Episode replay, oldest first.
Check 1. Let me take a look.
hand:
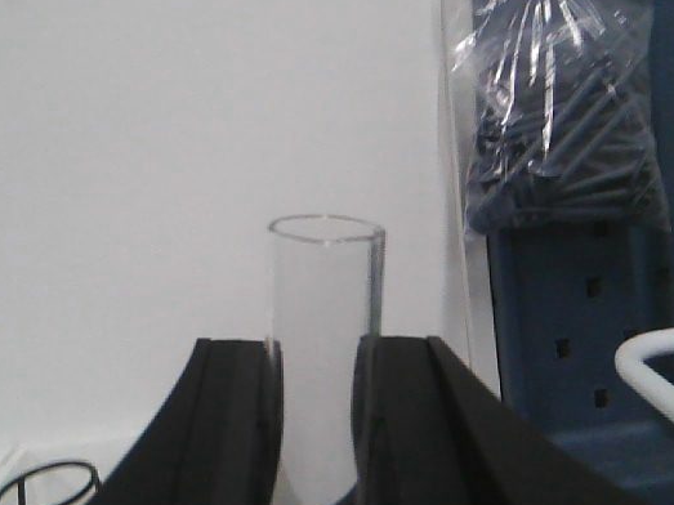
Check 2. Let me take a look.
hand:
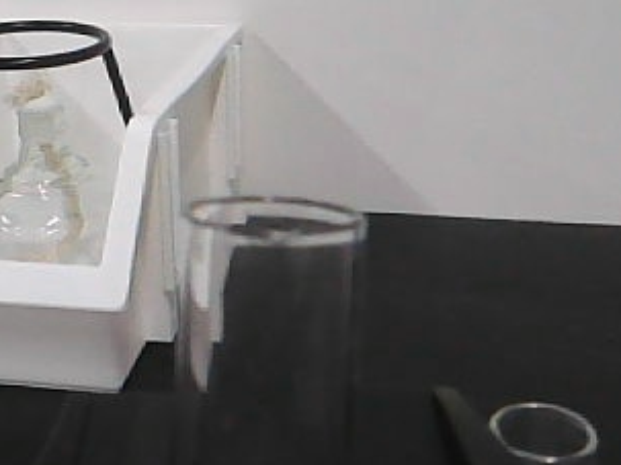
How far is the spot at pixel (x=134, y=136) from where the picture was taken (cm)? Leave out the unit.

40.3

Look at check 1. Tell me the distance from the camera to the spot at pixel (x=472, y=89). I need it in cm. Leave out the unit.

58.5

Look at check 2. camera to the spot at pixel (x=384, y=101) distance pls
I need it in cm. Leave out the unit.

58.4

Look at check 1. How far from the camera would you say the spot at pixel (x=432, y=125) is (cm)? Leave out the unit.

63.2

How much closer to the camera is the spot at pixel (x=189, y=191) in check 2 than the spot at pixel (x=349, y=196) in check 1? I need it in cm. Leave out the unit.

14.0

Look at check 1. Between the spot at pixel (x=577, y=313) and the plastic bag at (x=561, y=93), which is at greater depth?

spot at pixel (x=577, y=313)

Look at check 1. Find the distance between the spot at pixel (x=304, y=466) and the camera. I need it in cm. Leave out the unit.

11.1

